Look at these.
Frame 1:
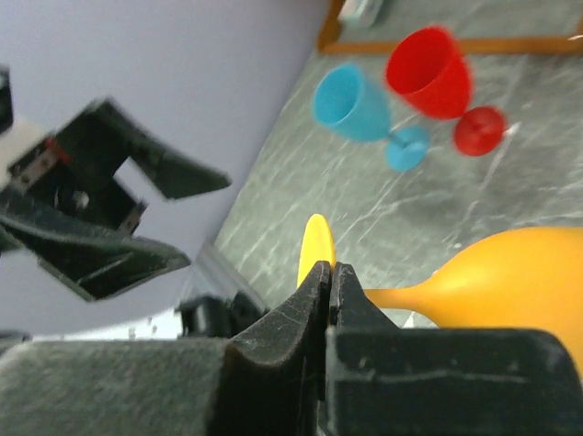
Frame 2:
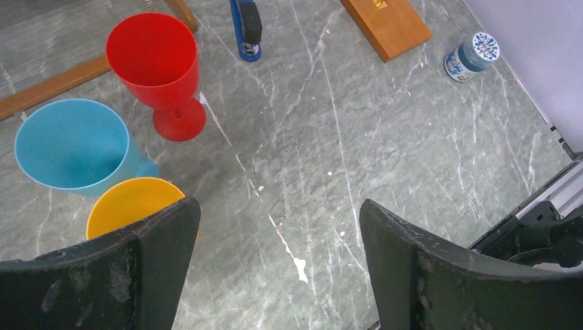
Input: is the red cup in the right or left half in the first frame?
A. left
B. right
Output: B
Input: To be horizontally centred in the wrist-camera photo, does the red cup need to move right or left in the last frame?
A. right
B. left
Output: A
